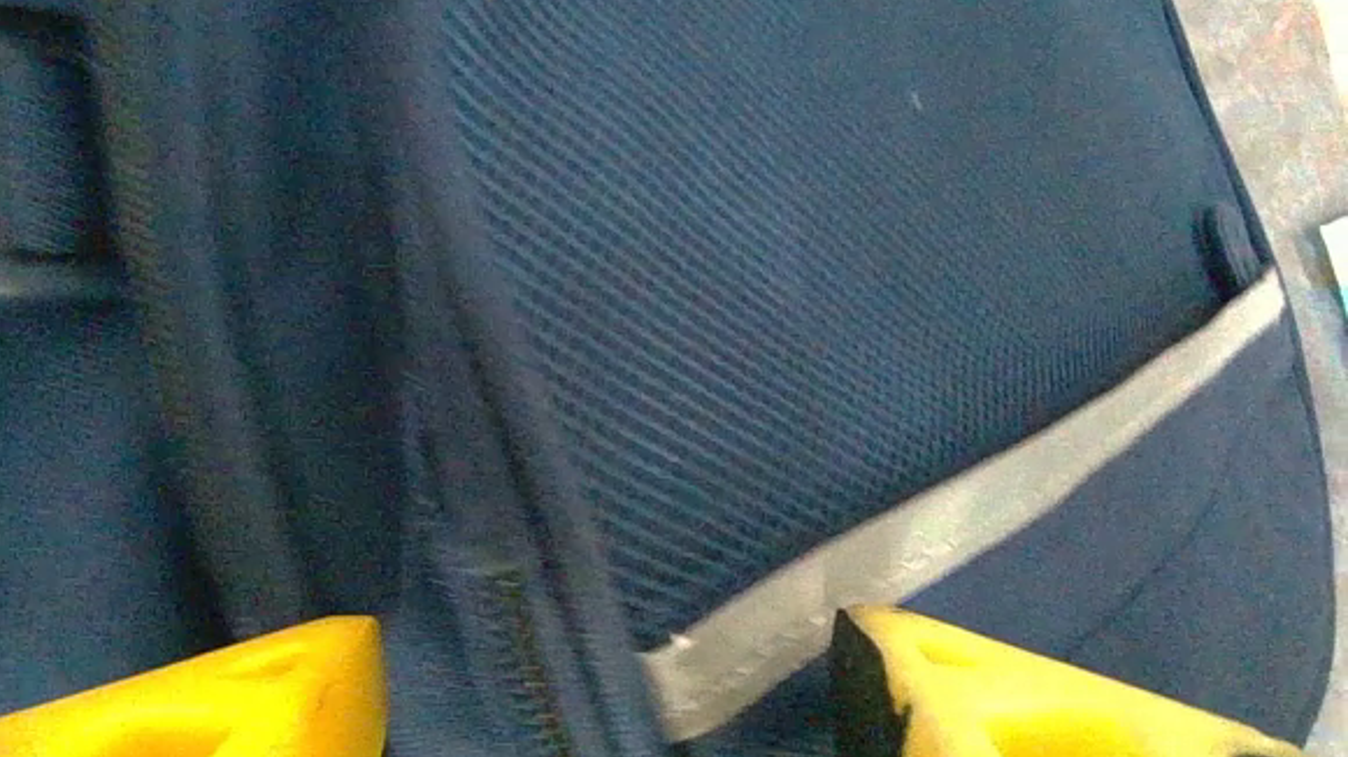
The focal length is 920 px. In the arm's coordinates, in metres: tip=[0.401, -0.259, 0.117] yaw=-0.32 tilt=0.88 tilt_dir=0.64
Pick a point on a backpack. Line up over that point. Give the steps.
Backpack: pixel (600, 224)
Going straight down, the gripper lands at: (604, 658)
Gap right in the picture ≈ -0.004 m
Gap up in the picture ≈ 0.044 m
Picture right, in the arm's axes = (cos(yaw), sin(yaw)) = (cos(-0.32), sin(-0.32)) = (0.949, -0.315)
Picture up, in the arm's axes = (-sin(yaw), cos(yaw)) = (0.315, 0.949)
Move = gap right × picture right + gap up × picture up = -0.004 × (0.949, -0.315) + 0.044 × (0.315, 0.949) = (0.010, 0.043) m
Target = tip + move = (0.401, -0.259) + (0.010, 0.043) = (0.411, -0.216) m
Distance to move = √(0.010² + 0.043²) = 0.044 m
Lined up before moving (within 0.02 m)? 0.044 ≥ 0.02, so no
